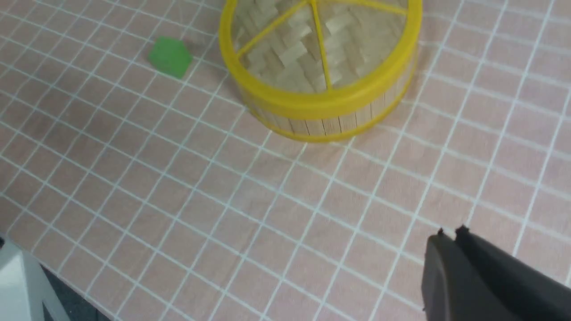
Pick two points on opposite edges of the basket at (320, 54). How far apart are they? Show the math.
Physical size ≈ 20.9 cm
Edge pixels: (229, 70), (413, 70)
Size in the image = 413 - 229 = 184 px
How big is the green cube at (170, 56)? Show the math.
Physical size ≈ 5.1 cm
Edge pixels: (153, 47), (188, 65)
Size in the image = √((188 - 153)² + (65 - 47)²) = 39 px
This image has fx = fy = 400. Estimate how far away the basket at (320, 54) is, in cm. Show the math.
Distance = focal length · physical size / size in the image = 400 · 20.9 / 184 = 45.4 cm
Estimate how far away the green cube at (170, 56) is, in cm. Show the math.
Distance = focal length · physical size / size in the image = 400 · 5.1 / 39 = 52.3 cm
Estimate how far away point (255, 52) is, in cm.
44.9
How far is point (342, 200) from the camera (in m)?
0.454
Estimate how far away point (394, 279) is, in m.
0.411
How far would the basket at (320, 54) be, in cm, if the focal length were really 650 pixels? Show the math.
Distance = focal length · physical size / size in the image = 650 · 20.9 / 184 = 73.8 cm
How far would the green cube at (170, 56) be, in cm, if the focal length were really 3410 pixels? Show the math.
Distance = focal length · physical size / size in the image = 3410 · 5.1 / 39 = 445.9 cm
